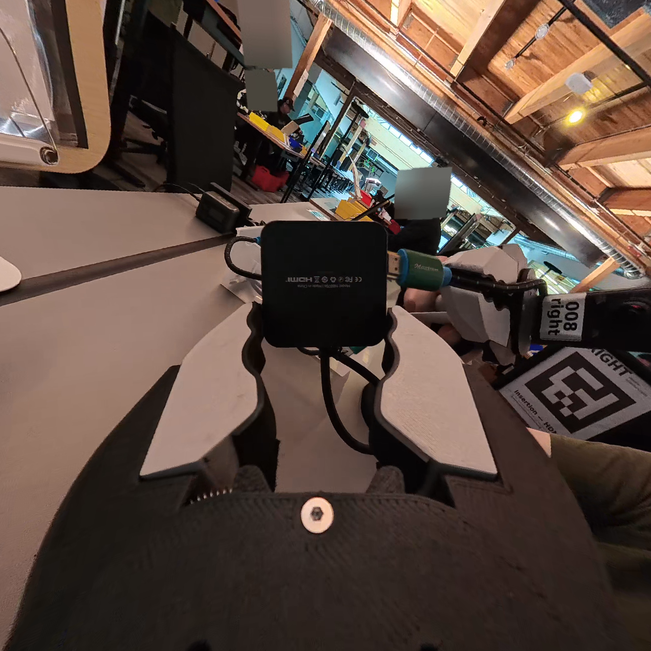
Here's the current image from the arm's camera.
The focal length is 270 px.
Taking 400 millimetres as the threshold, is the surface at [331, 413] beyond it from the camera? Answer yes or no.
No

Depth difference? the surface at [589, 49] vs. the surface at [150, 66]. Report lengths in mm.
Roughly 1110 millimetres

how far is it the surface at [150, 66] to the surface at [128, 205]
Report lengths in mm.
Roughly 2523 millimetres

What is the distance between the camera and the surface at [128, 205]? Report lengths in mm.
Roughly 484 millimetres

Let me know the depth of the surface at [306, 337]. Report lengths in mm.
Roughly 135 millimetres

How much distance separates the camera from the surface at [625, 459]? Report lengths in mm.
Roughly 353 millimetres

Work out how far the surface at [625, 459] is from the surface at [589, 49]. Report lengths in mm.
Roughly 5126 millimetres

